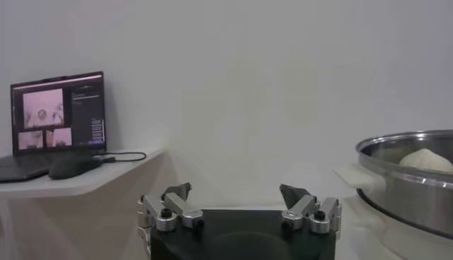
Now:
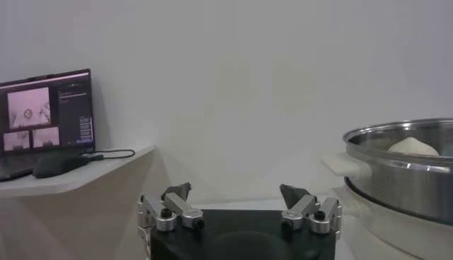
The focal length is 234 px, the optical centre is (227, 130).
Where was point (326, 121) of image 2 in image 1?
[336, 127]
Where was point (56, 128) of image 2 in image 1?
[69, 129]
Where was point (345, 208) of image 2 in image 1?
[357, 219]
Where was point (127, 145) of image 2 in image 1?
[137, 146]
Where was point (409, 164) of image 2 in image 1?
[424, 179]
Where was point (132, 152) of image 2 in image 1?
[143, 155]
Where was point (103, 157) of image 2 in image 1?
[115, 160]
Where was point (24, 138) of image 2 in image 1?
[38, 137]
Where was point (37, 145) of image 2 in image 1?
[50, 145]
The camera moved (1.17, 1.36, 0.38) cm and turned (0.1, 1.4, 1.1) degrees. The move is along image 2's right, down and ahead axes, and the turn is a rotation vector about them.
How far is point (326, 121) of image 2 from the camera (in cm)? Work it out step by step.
In image 1: (336, 127)
Lens distortion: small
Corrected for the turn = (336, 127) rotated by (-0.1, -1.4, -1.1) degrees = (329, 125)
Parallax in y = 125 − 121 = 4 px, too small to triangulate
Estimated depth ≈ 64.5 cm
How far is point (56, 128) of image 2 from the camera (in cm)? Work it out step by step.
In image 1: (69, 129)
Lens distortion: small
Corrected for the turn = (69, 129) rotated by (-0.1, -1.4, -1.1) degrees = (61, 133)
Parallax in x = 61 − 56 = 5 px, too small to triangulate
Estimated depth ≈ 72.1 cm
